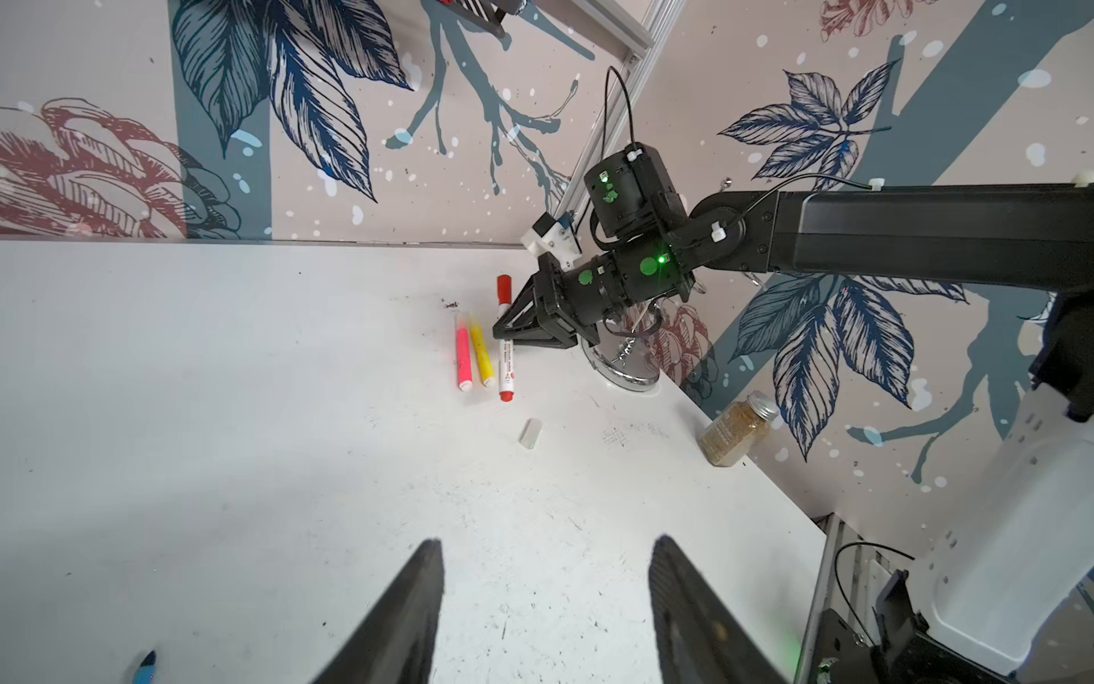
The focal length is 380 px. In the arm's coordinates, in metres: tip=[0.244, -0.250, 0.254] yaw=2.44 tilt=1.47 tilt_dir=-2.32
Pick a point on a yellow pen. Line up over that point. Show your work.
Yellow pen: pixel (481, 354)
Spot straight below the gripper: below the picture
Gap right in the picture ≈ 0.010 m
Gap up in the picture ≈ 0.358 m
Picture right, in the arm's axes = (cos(yaw), sin(yaw)) = (cos(2.44), sin(2.44)) = (-0.764, 0.645)
Picture up, in the arm's axes = (-sin(yaw), cos(yaw)) = (-0.645, -0.764)
Move = gap right * picture right + gap up * picture up = 0.010 * (-0.764, 0.645) + 0.358 * (-0.645, -0.764) = (-0.239, -0.267) m
Target = tip + move = (0.244, -0.250) + (-0.239, -0.267) = (0.005, -0.517) m
Distance to move = sqrt((-0.239)^2 + (-0.267)^2) = 0.358 m
Lined up to begin with (within 0.02 m)? 0.358 >= 0.02, so no
